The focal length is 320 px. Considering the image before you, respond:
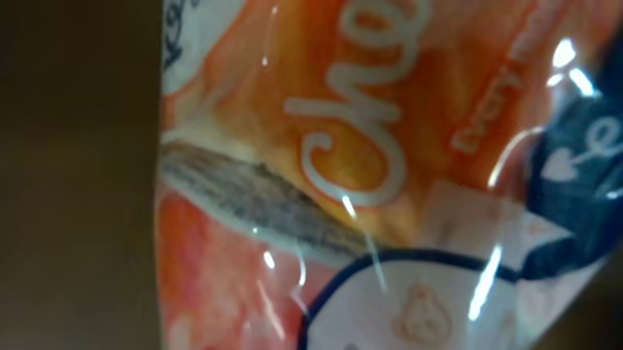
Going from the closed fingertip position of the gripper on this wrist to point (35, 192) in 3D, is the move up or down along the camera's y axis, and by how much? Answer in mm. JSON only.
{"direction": "up", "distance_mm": 21}

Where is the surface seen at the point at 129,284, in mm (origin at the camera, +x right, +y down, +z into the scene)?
(-127, 76, 218)

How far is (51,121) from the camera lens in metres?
0.248

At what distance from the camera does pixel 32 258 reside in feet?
0.700

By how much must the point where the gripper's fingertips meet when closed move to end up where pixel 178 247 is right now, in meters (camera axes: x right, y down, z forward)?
(-0.095, 0.018, 0.130)

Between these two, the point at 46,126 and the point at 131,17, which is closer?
the point at 46,126

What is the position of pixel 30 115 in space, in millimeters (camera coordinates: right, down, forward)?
(-222, -48, 246)

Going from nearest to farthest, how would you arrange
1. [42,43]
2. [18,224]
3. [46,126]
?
[18,224] < [46,126] < [42,43]

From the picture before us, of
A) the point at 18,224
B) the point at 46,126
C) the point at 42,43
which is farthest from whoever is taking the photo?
the point at 42,43

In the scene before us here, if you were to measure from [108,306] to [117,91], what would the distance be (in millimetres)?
171

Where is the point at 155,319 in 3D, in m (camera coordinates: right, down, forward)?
(-0.108, 0.098, 0.214)

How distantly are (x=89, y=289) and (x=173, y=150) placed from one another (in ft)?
0.370

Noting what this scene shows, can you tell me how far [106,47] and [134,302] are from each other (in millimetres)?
221

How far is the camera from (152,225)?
235mm

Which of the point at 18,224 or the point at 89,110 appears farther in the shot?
the point at 89,110

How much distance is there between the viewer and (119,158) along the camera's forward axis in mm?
247

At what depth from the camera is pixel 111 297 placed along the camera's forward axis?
214mm

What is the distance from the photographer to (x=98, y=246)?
0.223 meters

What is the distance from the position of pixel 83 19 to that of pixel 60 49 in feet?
0.119

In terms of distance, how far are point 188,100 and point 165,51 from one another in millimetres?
55

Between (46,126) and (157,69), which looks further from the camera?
(157,69)

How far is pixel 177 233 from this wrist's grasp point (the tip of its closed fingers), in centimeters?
16.5

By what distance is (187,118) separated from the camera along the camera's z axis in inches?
10.27

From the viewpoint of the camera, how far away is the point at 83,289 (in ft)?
0.697

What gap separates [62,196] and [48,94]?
9.1cm

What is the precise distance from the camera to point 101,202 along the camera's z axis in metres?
0.233
